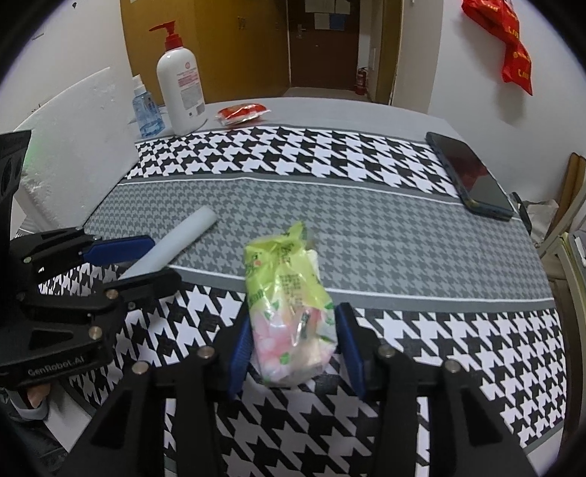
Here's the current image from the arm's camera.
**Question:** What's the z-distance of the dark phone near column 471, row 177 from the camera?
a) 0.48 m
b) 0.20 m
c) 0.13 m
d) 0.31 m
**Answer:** b)

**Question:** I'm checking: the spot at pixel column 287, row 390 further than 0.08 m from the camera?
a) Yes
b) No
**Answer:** a)

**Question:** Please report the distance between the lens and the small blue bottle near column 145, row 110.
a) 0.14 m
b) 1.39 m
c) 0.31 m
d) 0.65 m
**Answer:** c)

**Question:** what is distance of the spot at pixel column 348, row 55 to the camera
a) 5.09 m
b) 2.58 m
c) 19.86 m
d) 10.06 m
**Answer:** b)

